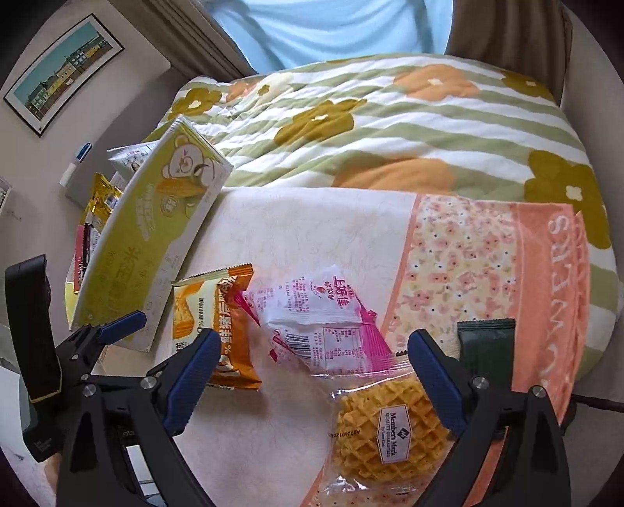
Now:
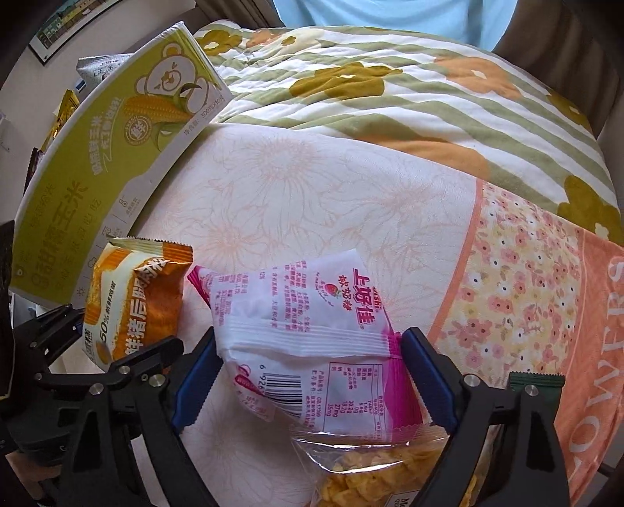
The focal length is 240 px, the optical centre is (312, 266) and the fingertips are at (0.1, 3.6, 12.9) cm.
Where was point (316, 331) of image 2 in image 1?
[313, 311]
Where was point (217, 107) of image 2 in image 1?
[223, 178]
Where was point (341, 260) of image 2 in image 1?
[325, 272]
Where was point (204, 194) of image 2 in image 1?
[230, 245]
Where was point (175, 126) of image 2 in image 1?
[196, 198]
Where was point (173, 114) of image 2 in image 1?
[193, 190]
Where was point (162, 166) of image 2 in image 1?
[192, 229]
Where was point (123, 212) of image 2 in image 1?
[169, 266]
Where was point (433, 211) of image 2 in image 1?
[381, 228]
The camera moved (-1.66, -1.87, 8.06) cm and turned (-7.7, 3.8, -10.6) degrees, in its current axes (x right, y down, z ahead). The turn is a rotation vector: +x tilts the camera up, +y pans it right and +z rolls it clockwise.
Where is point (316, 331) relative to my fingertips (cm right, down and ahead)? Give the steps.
Same point in image 1: (313, 311)
Lens distortion: small
Corrected for the turn = (313, 311) rotated by (7.7, -3.8, 10.6) degrees = (292, 276)
Parallax in y = 276 - 331 = -55 px
Pixels from centre = 276 - 266 = 10 px
Depth = (focal length × move down - pixels from centre × move ahead) / parallax = (240 × (-1.87) - 10 × 8.06) / (-55) = (-448.8 - 80.6) / (-55) = -529.4 / (-55) = 9.6 cm
Right of the camera = (x - centre x) × depth / focal length = (316 - 312) × 9.6 / 240 = 0.2 cm
Down from the camera = (y - centre y) × depth / focal length = (331 - 266) × 9.6 / 240 = 2.6 cm
From the fingertips = (right, down, depth) - fingertips = (0.2, 2.6, 9.6) - (0.1, 3.6, 12.9) = (0.1, -1.0, -3.3) cm
Between the fingers? maybe
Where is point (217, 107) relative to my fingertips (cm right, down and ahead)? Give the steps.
Same point in image 1: (223, 178)
Lens distortion: too large to triangulate
Depth by eye ≈ 19.7 cm
Right of the camera ≈ -10.1 cm
Down from the camera ≈ -16.7 cm
From the fingertips = (right, down, depth) - fingertips = (-10.1, -16.7, 19.7) - (0.1, 3.6, 12.9) = (-10.2, -20.3, 6.8) cm
Between the fingers? no
